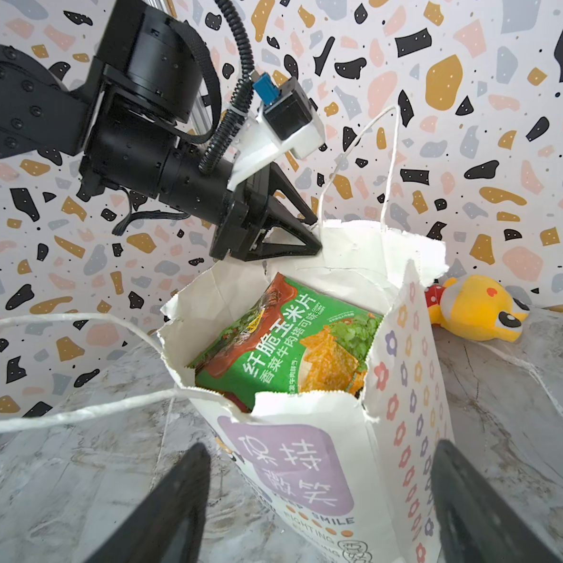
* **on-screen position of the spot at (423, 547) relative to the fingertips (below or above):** below
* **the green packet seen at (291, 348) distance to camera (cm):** 24.7
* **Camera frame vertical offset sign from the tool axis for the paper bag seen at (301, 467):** down
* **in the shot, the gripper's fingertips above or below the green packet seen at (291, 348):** below
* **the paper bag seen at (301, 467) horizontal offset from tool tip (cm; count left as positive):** 0.9
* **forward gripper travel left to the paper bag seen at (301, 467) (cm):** 4.1
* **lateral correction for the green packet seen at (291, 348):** left
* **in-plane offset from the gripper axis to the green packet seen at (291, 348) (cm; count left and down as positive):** 2.1, 7.0
